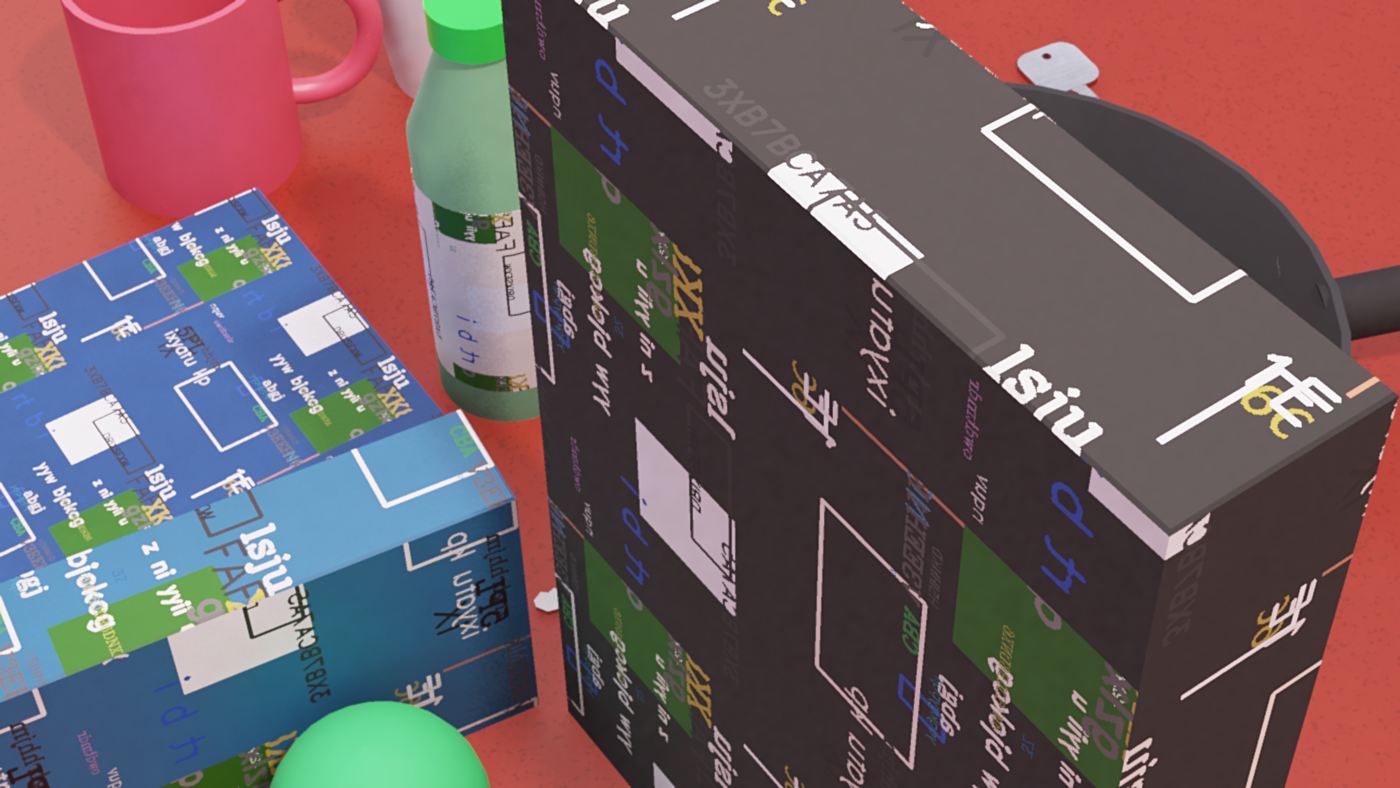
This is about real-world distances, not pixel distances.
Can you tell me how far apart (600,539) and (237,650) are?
0.10 m

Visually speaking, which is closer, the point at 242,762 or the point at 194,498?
the point at 242,762

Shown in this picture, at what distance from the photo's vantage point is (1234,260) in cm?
82.5

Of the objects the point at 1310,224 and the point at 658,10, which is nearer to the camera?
the point at 658,10

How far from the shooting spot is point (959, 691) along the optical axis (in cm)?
48.9

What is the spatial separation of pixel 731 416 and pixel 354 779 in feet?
0.59

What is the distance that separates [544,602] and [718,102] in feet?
1.02

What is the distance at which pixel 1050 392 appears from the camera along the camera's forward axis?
1.369ft

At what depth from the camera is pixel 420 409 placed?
0.78m

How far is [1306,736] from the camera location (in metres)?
0.72

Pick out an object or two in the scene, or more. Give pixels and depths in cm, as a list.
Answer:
- key [1059,69]: 92.9 cm

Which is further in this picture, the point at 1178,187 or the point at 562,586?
the point at 1178,187

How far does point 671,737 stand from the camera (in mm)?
656

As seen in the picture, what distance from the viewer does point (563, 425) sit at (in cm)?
61.7

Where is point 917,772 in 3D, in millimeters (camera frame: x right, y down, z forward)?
(48, 84, 526)

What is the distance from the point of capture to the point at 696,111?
472 millimetres

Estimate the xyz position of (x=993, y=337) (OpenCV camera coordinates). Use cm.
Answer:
(5.3, -1.0, 42.7)

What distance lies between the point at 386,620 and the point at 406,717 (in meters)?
0.03
